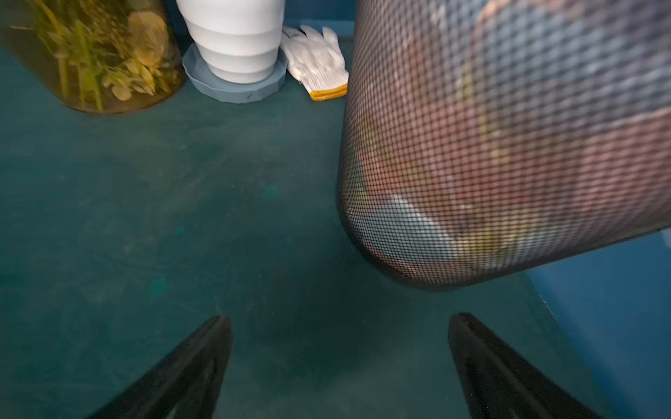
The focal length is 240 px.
Between the spot at pixel [396, 364] and the white pot at [231, 39], the distance is 13 in.
The white glove at [316, 65] and the spot at pixel [147, 200] sit about 11 in from each other.
The white glove at [316, 65] sits 14 in from the camera.
Between the white pot at [231, 39] and the spot at pixel [441, 367], the nearer to the camera turns out to be the spot at pixel [441, 367].
From where the picture was taken, the spot at pixel [396, 364] is about 7 in away.
From where the picture was taken, the spot at pixel [310, 271] is about 8 in away.
Between the spot at pixel [348, 303] and the spot at pixel [243, 89], the one closer to the camera is the spot at pixel [348, 303].
Measured from the camera, the spot at pixel [258, 157] is 11 in away.
